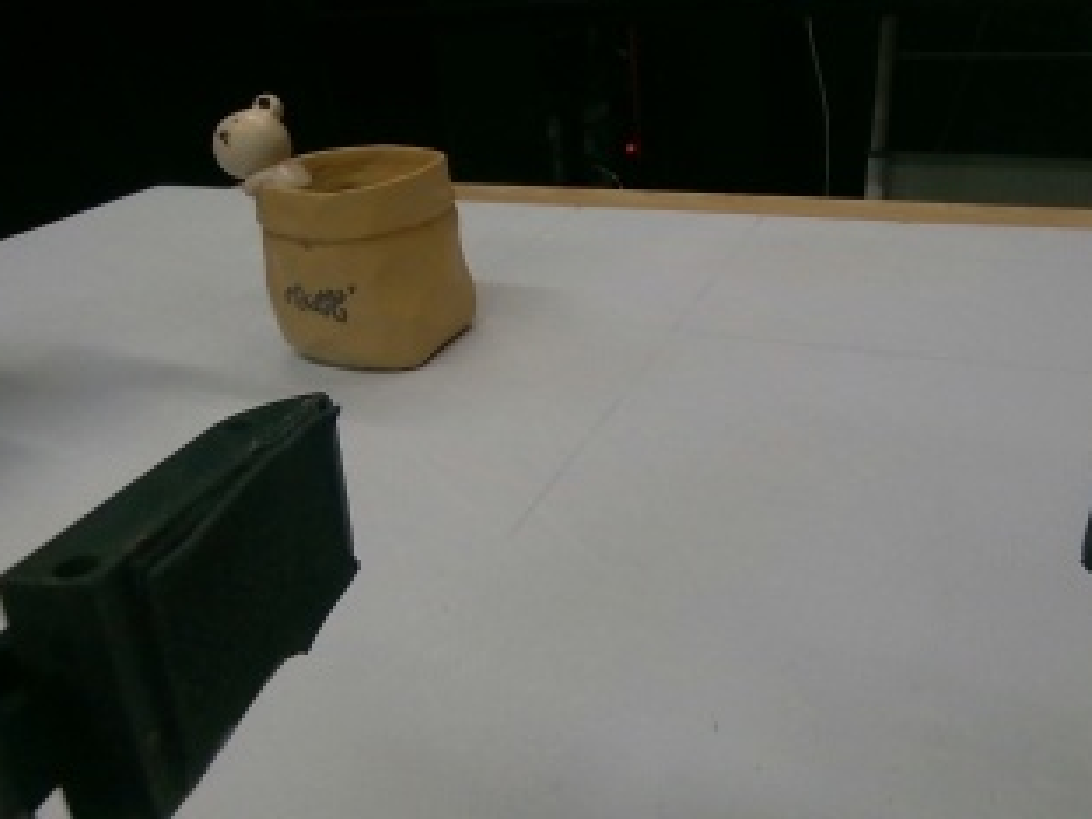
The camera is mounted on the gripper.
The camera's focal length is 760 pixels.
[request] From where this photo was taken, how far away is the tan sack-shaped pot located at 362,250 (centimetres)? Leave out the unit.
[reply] 28.6
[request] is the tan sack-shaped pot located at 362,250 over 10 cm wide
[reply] No
